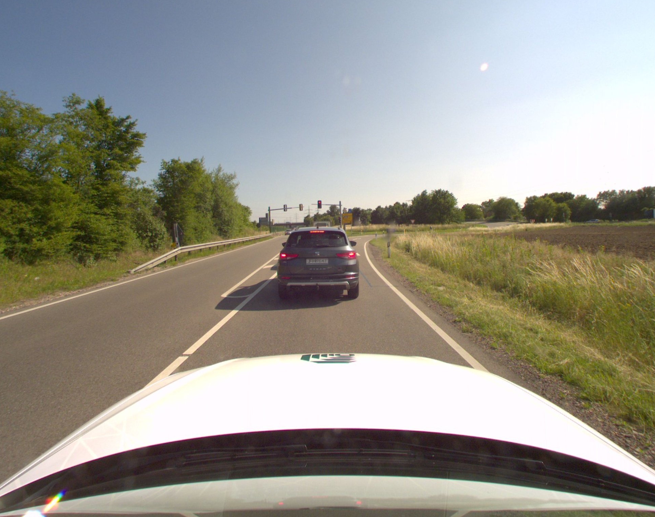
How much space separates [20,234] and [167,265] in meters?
5.05

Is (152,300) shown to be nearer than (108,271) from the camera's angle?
Yes

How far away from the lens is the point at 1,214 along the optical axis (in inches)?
409

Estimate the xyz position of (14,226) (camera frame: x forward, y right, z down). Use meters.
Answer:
(10.94, -10.60, -1.10)

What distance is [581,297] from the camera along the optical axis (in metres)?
6.16

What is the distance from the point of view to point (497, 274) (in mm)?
9146

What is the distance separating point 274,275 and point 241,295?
10.7 ft

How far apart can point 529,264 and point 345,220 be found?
46.8m

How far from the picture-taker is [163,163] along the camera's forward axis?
933 inches

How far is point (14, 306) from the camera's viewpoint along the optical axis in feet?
23.4

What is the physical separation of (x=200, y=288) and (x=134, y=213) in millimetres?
10116

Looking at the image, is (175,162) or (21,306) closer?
(21,306)

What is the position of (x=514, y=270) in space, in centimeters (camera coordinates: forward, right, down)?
(871, 487, 28)

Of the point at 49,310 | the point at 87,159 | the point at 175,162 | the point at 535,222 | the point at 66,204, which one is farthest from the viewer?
the point at 535,222

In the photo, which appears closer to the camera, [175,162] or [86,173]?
[86,173]

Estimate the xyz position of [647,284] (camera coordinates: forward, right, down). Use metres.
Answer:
(5.23, 4.94, 0.39)

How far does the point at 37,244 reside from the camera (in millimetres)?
11295

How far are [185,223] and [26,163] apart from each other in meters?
13.1

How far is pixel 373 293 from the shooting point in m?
7.71

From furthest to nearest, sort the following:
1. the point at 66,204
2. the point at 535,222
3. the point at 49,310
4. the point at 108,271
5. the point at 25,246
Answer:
the point at 535,222, the point at 108,271, the point at 66,204, the point at 25,246, the point at 49,310

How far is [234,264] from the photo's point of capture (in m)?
15.1

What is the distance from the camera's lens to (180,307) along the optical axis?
678cm

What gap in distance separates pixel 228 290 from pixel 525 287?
714 cm
